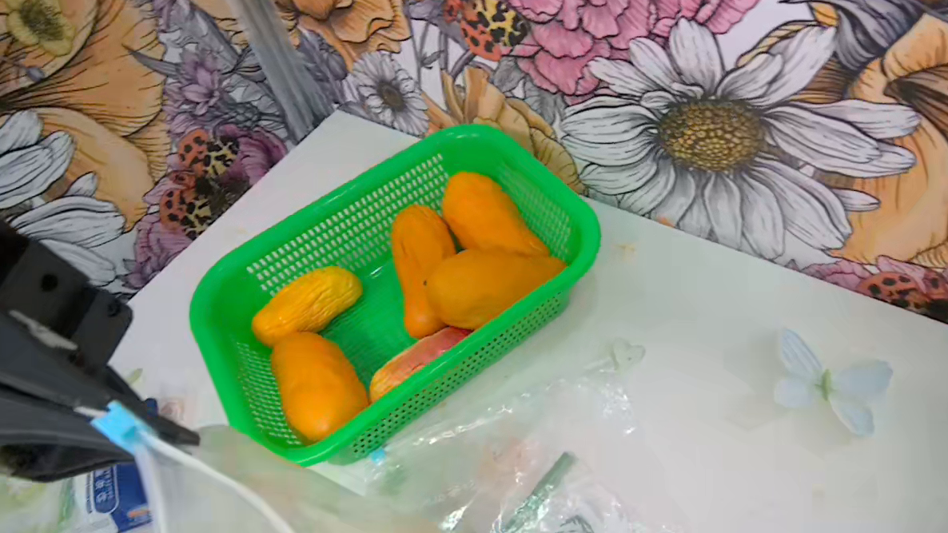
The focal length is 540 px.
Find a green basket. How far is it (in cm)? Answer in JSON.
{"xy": [338, 232], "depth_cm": 60.3}
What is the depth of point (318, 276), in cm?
58.3
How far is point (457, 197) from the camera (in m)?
0.603
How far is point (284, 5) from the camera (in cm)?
72.0
